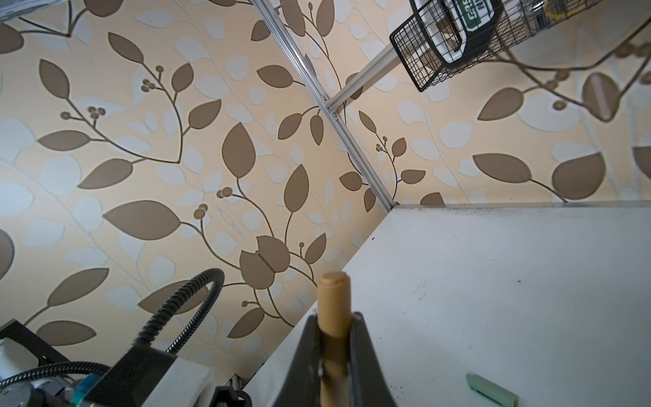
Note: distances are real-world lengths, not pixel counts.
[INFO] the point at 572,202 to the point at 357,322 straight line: 58.7 cm
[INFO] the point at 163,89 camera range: 61.2 cm
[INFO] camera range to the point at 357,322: 8.1 cm
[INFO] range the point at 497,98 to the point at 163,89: 79.6 cm
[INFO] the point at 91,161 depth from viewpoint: 54.4 cm
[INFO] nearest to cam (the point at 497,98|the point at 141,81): the point at 497,98
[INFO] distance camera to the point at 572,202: 44.5 cm
